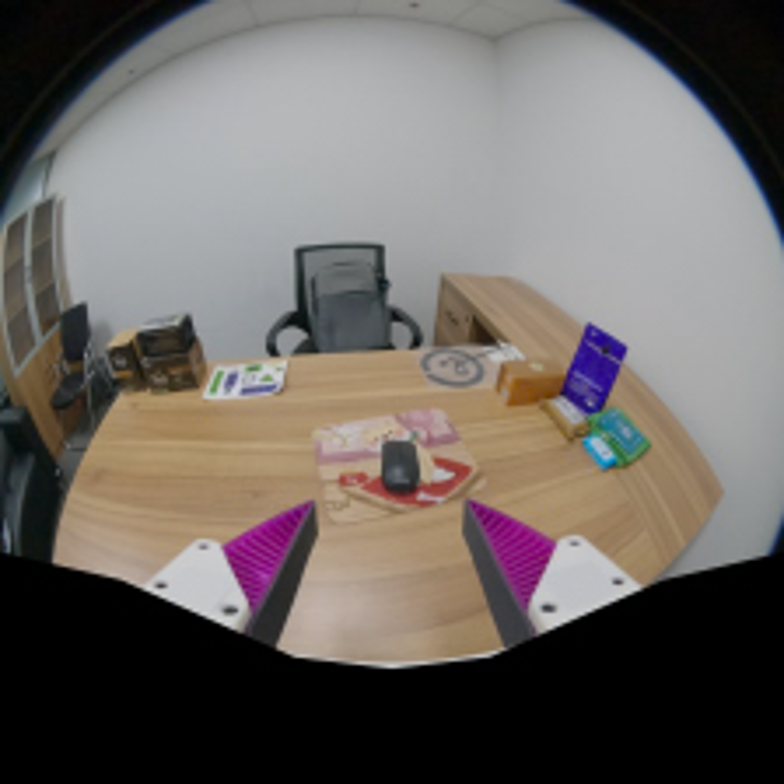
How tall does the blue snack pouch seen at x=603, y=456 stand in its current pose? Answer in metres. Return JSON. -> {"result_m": 0.022}
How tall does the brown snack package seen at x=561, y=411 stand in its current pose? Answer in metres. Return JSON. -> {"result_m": 0.033}
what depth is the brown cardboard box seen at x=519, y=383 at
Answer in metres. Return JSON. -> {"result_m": 0.605}
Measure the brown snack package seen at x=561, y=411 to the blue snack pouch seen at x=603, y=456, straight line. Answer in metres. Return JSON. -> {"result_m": 0.141}
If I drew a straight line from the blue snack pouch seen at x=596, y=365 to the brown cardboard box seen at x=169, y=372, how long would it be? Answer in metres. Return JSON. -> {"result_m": 0.985}
